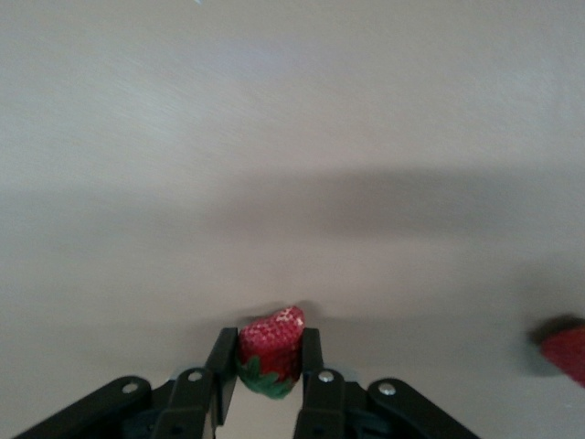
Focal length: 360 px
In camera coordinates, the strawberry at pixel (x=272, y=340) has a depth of 144 mm.
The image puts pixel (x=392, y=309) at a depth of 167 mm.
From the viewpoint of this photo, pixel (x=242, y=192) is 159 mm away.
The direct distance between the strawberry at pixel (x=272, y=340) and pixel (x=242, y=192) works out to 65 mm.
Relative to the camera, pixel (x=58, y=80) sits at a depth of 152 mm.
